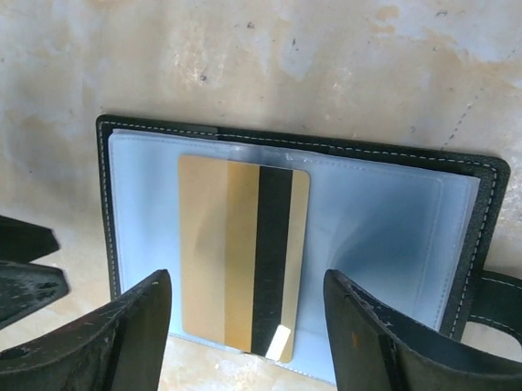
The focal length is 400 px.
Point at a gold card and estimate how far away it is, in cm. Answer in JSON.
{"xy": [242, 198], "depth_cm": 15.8}
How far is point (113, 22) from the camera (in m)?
0.16
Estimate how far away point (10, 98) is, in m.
0.19
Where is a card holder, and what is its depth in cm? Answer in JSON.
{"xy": [404, 201], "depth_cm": 13.8}
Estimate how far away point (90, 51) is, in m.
0.16
